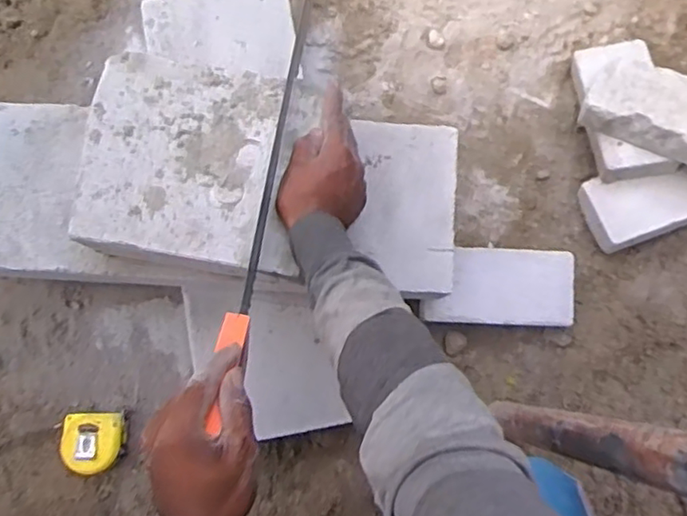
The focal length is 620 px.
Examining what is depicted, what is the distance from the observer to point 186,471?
0.426 metres

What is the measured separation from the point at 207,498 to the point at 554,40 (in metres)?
0.801

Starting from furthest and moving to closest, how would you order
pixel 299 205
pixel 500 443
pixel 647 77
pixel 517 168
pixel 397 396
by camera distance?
1. pixel 517 168
2. pixel 647 77
3. pixel 299 205
4. pixel 397 396
5. pixel 500 443

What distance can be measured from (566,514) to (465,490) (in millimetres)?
149

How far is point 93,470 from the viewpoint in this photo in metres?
0.781

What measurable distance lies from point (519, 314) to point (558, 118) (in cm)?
30.5

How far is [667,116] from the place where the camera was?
0.765 meters

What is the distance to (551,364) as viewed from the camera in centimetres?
84.6

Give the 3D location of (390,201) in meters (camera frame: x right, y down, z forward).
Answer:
(0.054, -0.064, 0.710)

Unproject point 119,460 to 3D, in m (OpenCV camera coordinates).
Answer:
(-0.289, 0.261, 0.804)

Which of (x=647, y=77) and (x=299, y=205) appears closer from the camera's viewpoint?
(x=299, y=205)

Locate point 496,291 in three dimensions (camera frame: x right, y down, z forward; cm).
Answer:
(20.3, 4.4, 81.7)

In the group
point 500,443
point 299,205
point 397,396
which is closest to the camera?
point 500,443

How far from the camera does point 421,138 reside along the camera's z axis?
0.733 metres

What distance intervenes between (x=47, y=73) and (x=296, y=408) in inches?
25.07

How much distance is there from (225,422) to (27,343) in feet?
1.701

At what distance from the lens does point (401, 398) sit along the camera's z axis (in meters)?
0.420

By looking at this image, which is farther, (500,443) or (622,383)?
(622,383)

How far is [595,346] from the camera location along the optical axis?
845mm

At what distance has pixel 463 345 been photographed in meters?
0.847

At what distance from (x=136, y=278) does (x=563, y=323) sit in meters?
0.541

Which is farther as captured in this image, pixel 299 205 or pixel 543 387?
pixel 543 387

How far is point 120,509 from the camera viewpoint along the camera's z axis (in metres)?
0.796
